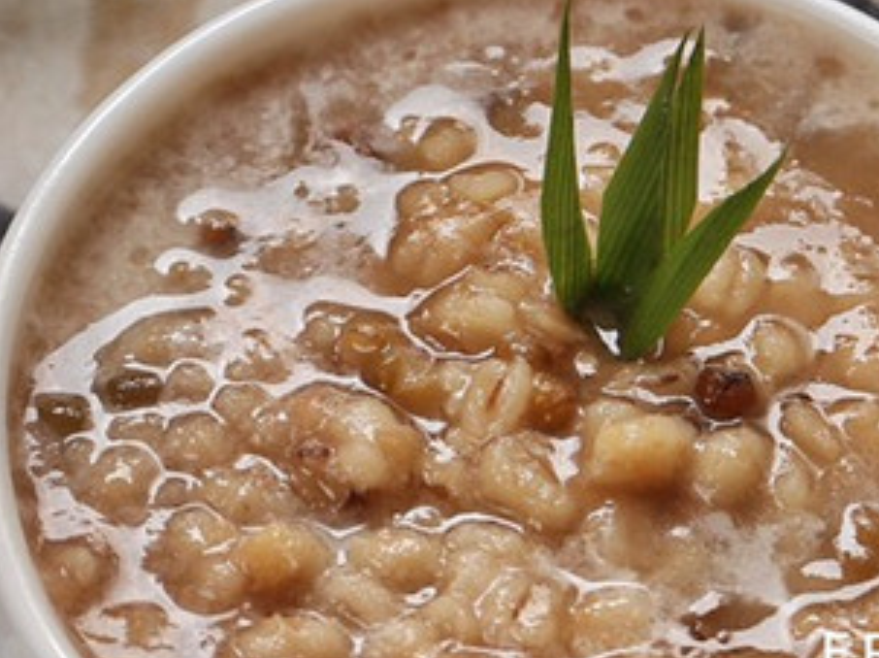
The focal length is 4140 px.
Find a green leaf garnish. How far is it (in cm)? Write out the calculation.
Location: (638, 208)
Opposite edges: (624, 356), (685, 36)
Apparent span = √((685 − 624)² + (356 − 36)²) = 326 px
Real span ≈ 3.3 cm
Distance = focal length × real span ÷ apparent span = 4140 × 3.3 ÷ 326 = 41.9 cm
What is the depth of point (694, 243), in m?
0.416
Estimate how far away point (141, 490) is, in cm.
41.7
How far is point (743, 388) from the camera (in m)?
0.422
